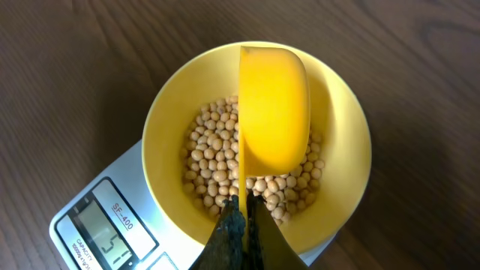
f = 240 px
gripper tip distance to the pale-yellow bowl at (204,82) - 10 cm
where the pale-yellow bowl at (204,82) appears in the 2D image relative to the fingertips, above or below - above
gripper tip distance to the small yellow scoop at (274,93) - 5 cm
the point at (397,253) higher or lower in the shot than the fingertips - lower
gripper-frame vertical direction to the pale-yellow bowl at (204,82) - up
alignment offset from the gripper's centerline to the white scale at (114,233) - left: 9 cm and down: 7 cm
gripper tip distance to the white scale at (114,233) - 13 cm
